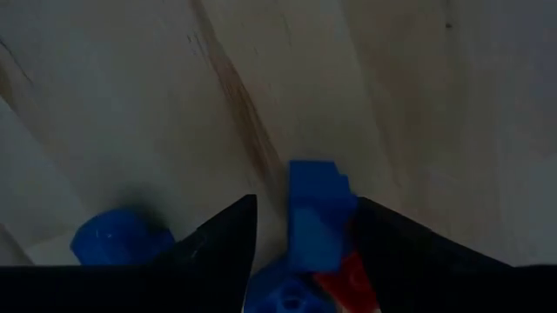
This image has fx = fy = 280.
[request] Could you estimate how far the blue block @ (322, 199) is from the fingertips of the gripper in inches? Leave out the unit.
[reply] 0.4
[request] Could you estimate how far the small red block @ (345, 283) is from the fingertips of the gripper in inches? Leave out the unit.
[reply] 1.6
